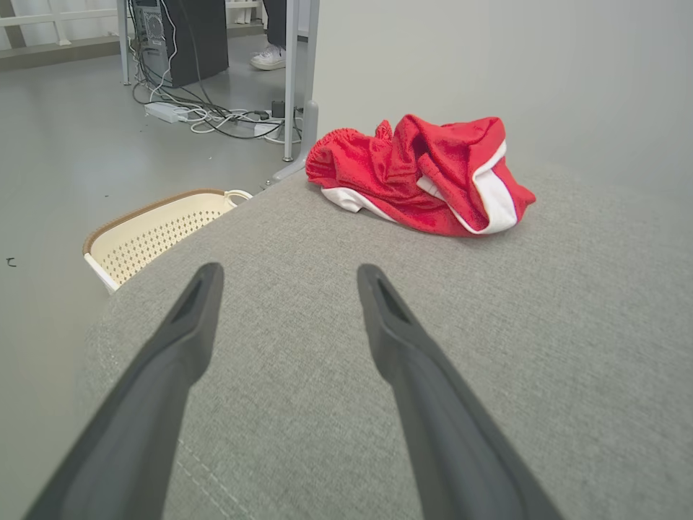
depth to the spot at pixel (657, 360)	21.9cm
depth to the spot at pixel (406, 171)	29.0cm
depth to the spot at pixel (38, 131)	134.5cm
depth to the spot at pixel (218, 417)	18.0cm
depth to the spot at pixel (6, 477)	45.5cm
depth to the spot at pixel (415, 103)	82.2cm
